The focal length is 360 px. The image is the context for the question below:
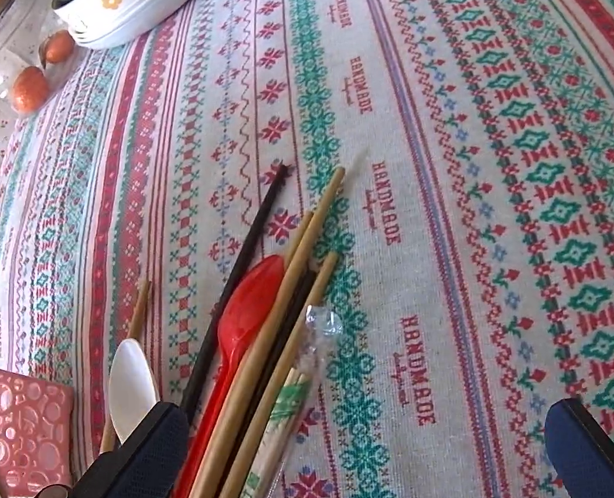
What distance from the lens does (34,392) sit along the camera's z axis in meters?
0.199

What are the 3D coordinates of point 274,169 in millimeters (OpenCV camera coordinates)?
(-17, -39, 213)

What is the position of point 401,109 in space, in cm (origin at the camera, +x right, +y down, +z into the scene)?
(4.3, -6.7, 19.5)

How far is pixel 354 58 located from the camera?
22.0 centimetres

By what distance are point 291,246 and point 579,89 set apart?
15.0 centimetres

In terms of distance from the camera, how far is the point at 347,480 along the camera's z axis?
14.4 centimetres

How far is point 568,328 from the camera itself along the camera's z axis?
129 mm

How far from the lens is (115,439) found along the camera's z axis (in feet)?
0.638

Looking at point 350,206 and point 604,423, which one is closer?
point 604,423

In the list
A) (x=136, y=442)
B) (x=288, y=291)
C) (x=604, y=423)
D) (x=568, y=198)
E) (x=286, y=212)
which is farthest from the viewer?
(x=286, y=212)

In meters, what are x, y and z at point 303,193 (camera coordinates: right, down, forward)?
(-0.002, -0.026, 0.200)

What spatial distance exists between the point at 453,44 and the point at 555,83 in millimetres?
58

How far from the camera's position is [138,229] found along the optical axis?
9.48 inches

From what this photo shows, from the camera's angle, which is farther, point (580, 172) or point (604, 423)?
point (580, 172)

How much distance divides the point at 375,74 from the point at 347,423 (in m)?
0.168

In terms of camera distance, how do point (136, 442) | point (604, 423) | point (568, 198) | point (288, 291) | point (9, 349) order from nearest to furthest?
point (136, 442) < point (604, 423) < point (568, 198) < point (288, 291) < point (9, 349)

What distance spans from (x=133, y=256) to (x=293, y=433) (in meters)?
0.140

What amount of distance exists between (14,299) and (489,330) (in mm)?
331

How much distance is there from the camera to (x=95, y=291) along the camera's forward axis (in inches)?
9.50

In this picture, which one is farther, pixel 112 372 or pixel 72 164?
pixel 72 164

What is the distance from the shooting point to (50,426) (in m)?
0.202

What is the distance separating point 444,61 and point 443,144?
0.052m

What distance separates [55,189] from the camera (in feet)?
0.999
